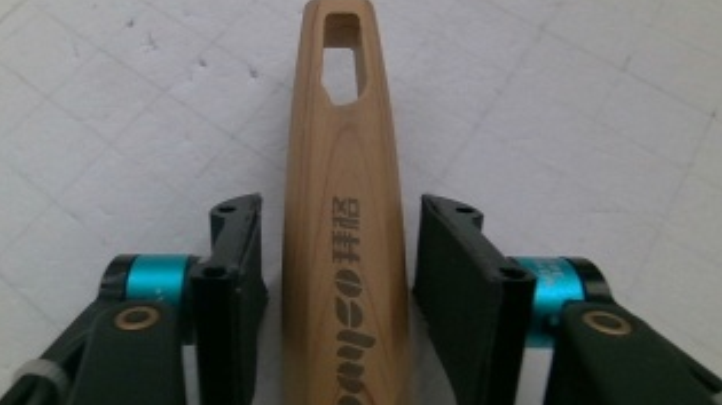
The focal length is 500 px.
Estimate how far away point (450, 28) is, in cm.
13.9
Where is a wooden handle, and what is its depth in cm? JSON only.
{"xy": [344, 287], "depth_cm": 8.8}
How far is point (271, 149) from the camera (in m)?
0.125
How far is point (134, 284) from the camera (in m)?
0.073
